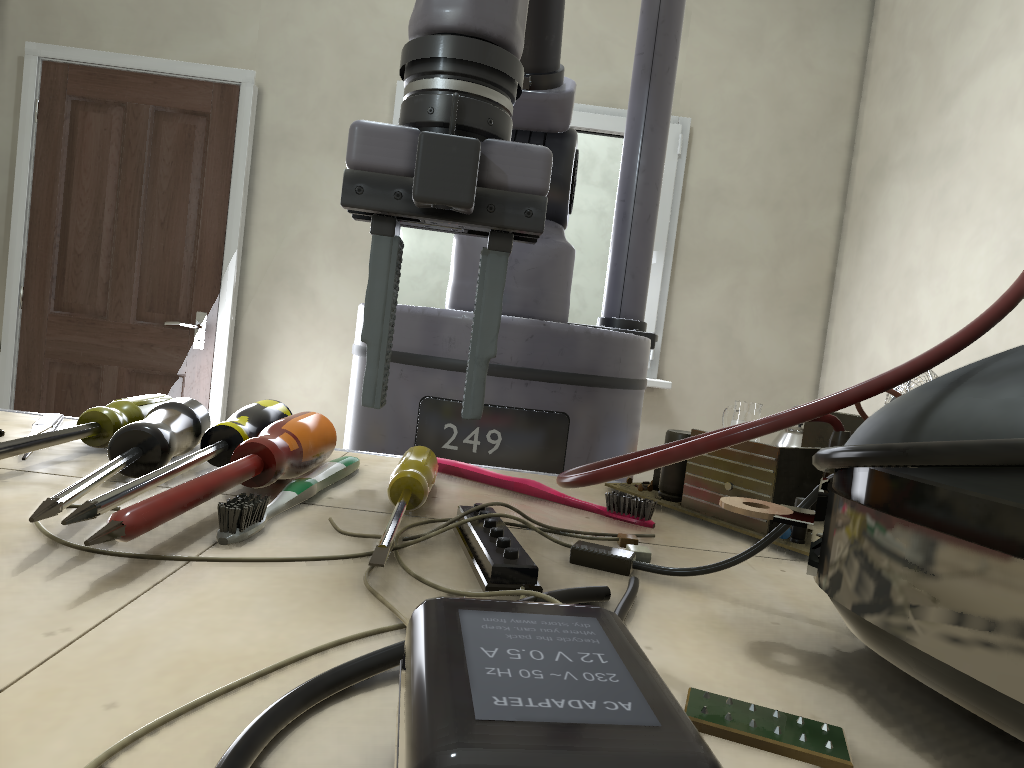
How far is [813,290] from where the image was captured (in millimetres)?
2913

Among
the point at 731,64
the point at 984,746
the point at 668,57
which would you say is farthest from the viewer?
the point at 731,64

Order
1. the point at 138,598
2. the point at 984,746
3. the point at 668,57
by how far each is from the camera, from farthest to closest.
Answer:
the point at 668,57
the point at 138,598
the point at 984,746

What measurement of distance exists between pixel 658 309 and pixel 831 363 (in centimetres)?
75.4

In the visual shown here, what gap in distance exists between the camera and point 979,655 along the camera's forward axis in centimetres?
16.3

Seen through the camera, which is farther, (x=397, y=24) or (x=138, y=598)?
(x=397, y=24)

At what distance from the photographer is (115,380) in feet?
9.16

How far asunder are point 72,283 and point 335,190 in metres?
1.11

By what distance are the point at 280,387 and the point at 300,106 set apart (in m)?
1.17

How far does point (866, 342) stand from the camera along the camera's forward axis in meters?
2.60

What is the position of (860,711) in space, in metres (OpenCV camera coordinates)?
(0.100, 0.094, 0.198)

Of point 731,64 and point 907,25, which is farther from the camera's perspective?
point 731,64

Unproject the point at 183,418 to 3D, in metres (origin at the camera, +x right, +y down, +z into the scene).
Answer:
(-0.194, 0.020, 0.407)

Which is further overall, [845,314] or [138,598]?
[845,314]

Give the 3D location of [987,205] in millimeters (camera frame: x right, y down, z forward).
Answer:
(1393, -523, 2016)

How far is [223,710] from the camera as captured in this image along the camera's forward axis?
16.0 centimetres

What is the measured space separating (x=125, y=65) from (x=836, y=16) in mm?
2882

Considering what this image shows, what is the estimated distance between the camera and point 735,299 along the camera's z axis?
2911 millimetres

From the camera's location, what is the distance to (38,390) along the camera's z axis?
278.9 centimetres

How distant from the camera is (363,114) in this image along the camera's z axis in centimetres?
284.8

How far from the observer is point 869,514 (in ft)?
0.65

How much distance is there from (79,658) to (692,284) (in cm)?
290.8

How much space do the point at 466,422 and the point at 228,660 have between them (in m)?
0.47
